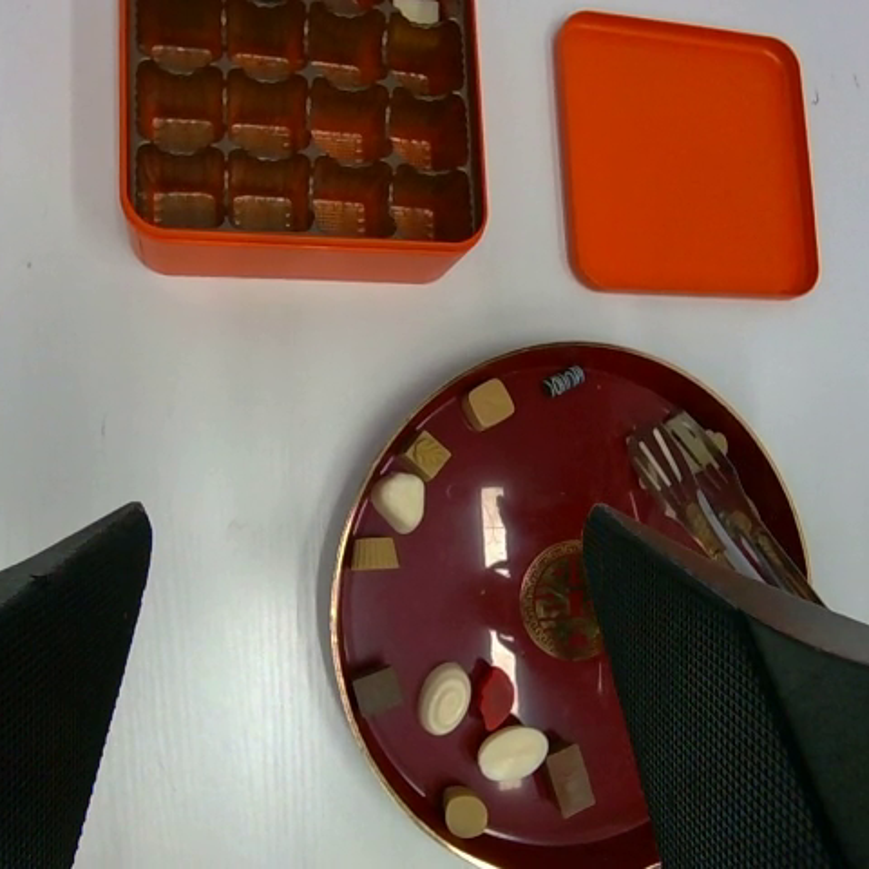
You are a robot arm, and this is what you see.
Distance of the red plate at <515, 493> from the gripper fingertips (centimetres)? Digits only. 28.0
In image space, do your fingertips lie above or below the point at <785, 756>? above
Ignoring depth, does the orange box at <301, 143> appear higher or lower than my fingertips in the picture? higher
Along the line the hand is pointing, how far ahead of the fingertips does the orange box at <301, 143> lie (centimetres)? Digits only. 30.0
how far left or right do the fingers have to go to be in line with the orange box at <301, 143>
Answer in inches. 1.5 left
